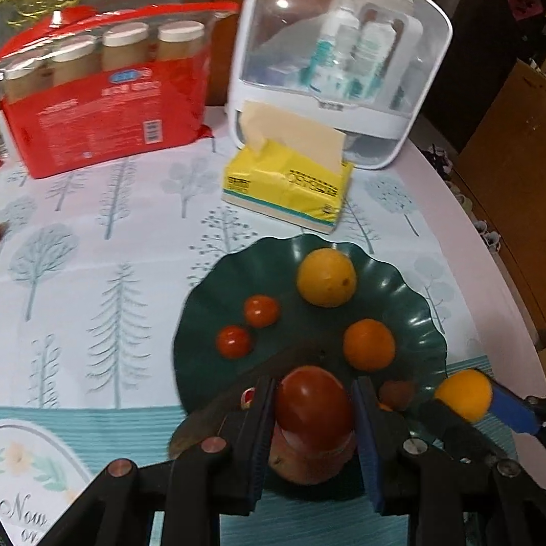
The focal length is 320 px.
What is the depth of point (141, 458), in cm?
20.1
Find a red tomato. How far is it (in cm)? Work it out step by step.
Position in the image: (232, 340)
Endpoints: (216, 347), (250, 336)
Size in pixels = √((250 − 216)² + (347 − 336)²) = 36 px
Physical size ≈ 2.9 cm
Depth = focal length × physical size ÷ size in pixels = 320 × 2.9 ÷ 36 = 25.8 cm
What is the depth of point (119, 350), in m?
0.238
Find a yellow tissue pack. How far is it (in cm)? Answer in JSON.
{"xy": [280, 183], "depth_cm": 31.4}
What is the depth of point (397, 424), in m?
0.086
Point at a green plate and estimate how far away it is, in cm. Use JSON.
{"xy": [266, 267], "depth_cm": 29.8}
